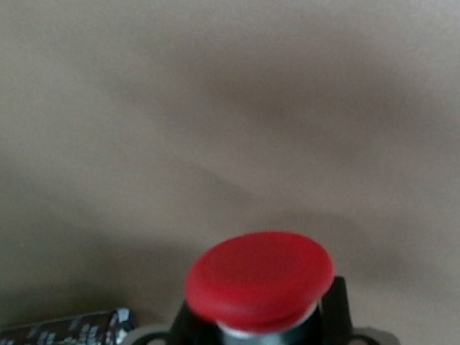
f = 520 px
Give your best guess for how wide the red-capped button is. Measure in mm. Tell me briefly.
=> To grasp the red-capped button, the gripper must open about 37 millimetres.
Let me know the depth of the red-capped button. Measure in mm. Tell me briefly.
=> From the viewpoint of this photo, the red-capped button is 127 millimetres away.
